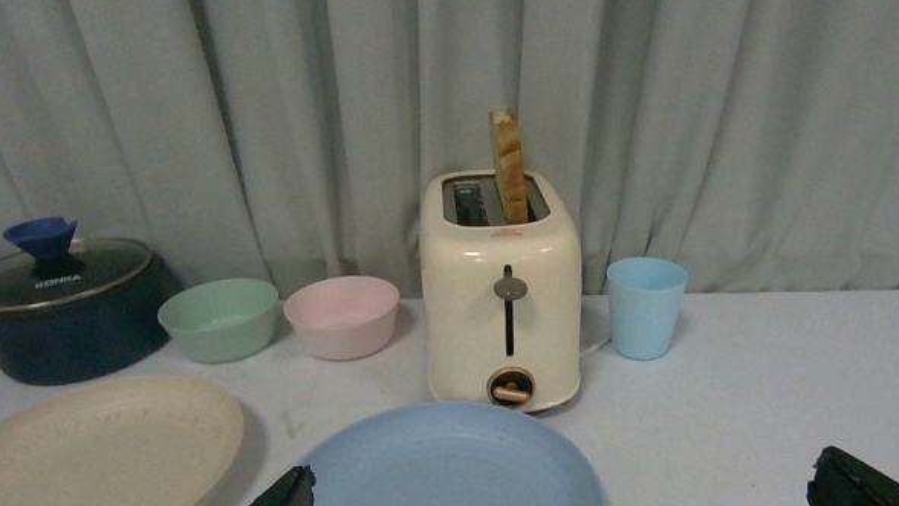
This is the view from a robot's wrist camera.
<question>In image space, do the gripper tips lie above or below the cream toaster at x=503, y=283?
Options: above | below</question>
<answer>below</answer>
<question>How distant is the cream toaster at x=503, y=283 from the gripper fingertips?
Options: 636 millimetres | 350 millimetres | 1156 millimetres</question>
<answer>350 millimetres</answer>
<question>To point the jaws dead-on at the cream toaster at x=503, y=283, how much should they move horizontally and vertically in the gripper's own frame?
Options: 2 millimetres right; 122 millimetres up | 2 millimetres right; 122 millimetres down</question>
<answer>2 millimetres right; 122 millimetres down</answer>
